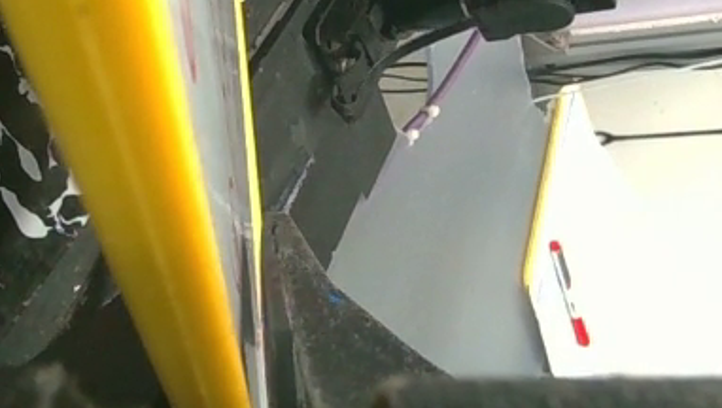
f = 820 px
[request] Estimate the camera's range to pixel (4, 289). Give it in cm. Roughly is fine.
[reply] 27 centimetres
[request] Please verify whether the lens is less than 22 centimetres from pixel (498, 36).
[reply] no
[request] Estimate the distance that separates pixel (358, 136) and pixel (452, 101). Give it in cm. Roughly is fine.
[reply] 17 centimetres
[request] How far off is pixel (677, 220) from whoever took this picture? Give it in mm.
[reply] 3020 millimetres
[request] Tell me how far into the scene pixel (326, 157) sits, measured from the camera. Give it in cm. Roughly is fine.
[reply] 47 centimetres
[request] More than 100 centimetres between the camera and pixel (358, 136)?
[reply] no
